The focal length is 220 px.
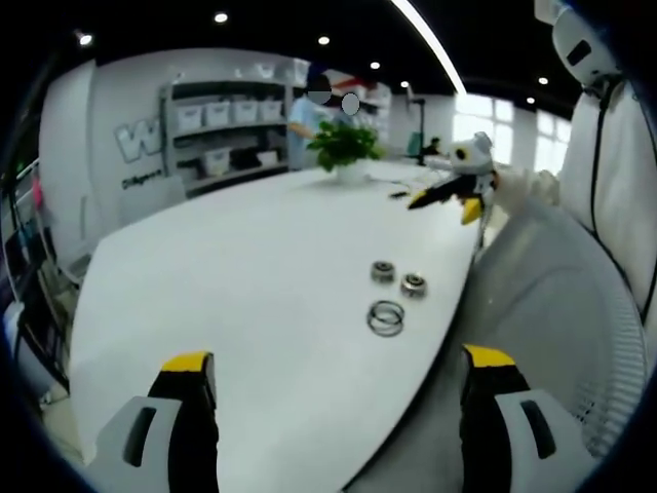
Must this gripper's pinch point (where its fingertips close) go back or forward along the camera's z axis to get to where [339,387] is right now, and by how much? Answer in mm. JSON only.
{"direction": "forward", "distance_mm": 73}

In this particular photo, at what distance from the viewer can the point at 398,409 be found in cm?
16.2

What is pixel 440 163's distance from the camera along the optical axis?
2.801 meters

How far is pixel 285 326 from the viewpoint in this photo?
26.4cm

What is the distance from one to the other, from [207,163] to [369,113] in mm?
3083

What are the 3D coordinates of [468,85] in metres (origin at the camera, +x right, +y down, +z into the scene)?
(3.085, -3.798, 3.190)

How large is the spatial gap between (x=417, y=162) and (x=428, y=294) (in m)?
2.125

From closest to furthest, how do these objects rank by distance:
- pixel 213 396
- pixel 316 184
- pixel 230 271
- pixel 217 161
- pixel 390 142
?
pixel 213 396 < pixel 230 271 < pixel 316 184 < pixel 217 161 < pixel 390 142

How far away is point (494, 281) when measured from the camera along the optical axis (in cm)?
25.7

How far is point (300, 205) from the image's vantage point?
70.5 cm

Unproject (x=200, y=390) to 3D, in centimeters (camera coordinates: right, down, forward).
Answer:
(-5.3, 5.5, 6.2)

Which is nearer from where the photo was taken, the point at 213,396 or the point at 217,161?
the point at 213,396

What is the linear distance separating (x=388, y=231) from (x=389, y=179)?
728 mm

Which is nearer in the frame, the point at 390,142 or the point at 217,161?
the point at 217,161

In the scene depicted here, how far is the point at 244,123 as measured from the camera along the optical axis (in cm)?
184.7

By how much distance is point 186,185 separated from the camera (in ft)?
5.607

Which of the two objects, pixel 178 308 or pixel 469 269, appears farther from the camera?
pixel 469 269

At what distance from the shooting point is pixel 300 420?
6.12 inches

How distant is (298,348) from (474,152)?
0.401m

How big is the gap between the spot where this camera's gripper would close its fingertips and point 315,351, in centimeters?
13.0

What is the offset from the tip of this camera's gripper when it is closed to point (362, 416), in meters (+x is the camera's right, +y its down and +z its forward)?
(0.023, 0.095, 0.044)

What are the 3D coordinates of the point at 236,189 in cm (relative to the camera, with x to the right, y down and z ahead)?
(-50.8, -32.2, 102.8)

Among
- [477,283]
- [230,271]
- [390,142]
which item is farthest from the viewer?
[390,142]

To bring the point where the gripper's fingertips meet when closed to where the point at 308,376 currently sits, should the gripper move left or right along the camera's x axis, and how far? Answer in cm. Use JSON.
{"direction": "left", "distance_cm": 3.0}

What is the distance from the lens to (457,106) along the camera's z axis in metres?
3.679

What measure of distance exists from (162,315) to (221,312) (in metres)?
0.112

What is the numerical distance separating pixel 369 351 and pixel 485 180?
12.92 inches
